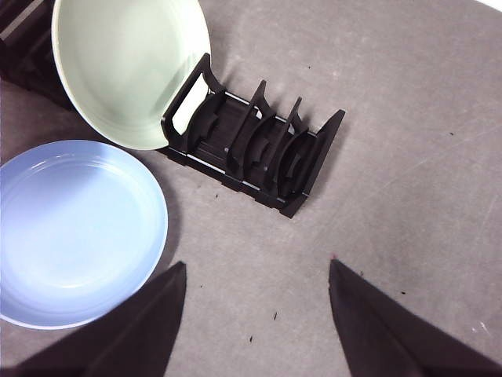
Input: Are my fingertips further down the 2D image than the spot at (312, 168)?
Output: yes
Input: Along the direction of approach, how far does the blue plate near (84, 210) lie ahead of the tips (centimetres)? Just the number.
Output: 25.4
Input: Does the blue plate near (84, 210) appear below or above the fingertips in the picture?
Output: above
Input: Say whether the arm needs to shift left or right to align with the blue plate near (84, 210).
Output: left
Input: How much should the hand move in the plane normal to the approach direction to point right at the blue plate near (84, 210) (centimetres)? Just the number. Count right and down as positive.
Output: (-19.2, 9.4)
